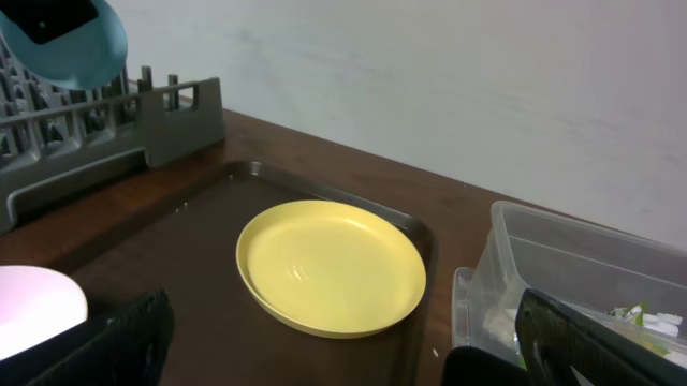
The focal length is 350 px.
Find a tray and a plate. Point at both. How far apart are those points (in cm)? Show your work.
Tray: pixel (237, 347), depth ≈ 26.1 cm
Plate: pixel (330, 263), depth ≈ 35.6 cm
Difference across the image ≈ 8.0 cm
Depth difference = 35.6 - 26.1 = 9.5 cm
Total distance = √(difference across the image² + depth difference²) = √(8.0² + 9.5²) = 12.4 cm
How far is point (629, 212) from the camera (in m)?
0.535
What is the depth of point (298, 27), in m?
0.582
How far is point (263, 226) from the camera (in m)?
0.371
